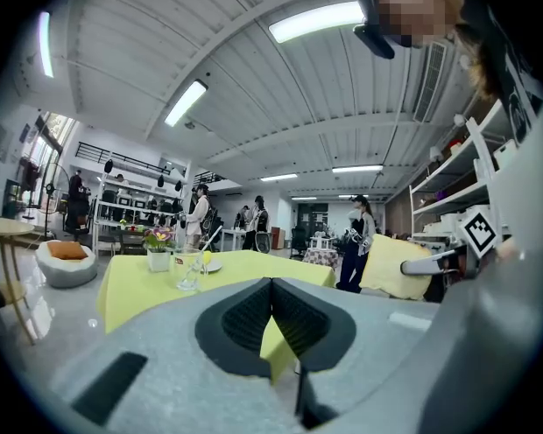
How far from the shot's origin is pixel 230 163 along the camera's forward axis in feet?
13.137

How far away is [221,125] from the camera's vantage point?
2.332m

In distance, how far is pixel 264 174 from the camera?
474.7cm

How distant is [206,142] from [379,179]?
18.318ft

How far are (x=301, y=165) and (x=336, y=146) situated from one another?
129.1 cm

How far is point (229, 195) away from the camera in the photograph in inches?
228.21

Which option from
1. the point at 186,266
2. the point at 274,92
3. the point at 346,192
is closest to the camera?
the point at 186,266

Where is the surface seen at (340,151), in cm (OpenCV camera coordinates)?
(168.4, -159.0, 282.8)

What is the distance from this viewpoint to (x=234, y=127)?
7.866 feet

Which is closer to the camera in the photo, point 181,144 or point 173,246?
point 173,246

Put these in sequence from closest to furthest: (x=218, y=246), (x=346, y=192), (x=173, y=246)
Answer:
(x=173, y=246) → (x=218, y=246) → (x=346, y=192)

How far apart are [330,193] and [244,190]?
367.5 cm

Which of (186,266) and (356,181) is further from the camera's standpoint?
(356,181)

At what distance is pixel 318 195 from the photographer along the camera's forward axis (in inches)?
210.97

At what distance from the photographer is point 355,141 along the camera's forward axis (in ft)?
7.718

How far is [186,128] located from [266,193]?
3.739m

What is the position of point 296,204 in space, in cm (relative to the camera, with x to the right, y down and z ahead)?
(109.1, -55.5, 570.7)

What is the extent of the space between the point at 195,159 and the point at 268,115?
8.809ft

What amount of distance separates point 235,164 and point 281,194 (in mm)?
2227

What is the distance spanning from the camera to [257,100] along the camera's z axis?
1.710m

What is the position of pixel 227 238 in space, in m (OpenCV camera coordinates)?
(-1.440, 0.705, 4.176)

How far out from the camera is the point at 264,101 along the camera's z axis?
1722 mm

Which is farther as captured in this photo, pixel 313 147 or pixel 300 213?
pixel 300 213
